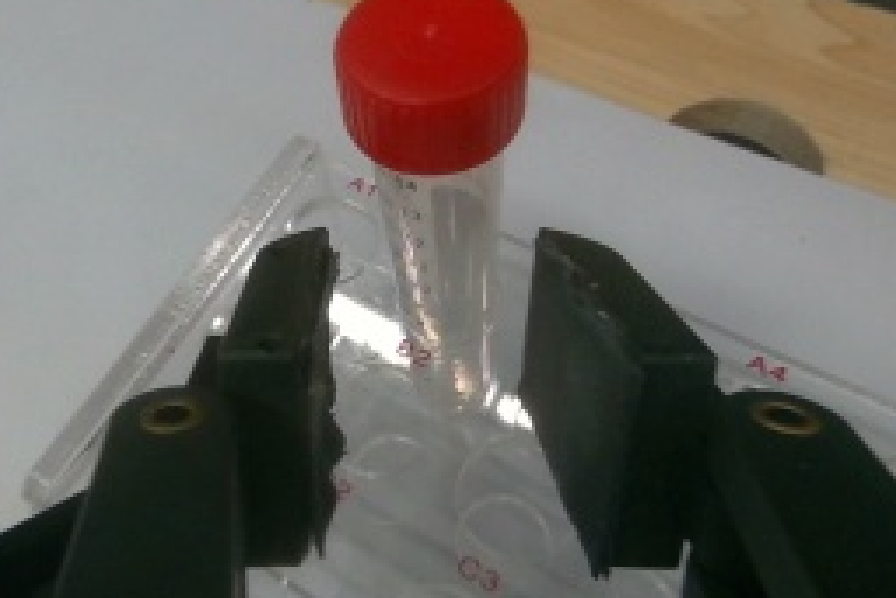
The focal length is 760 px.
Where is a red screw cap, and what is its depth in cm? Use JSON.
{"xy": [432, 36], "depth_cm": 7.9}
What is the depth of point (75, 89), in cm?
26.2
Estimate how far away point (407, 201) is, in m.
0.092
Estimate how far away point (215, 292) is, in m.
0.213
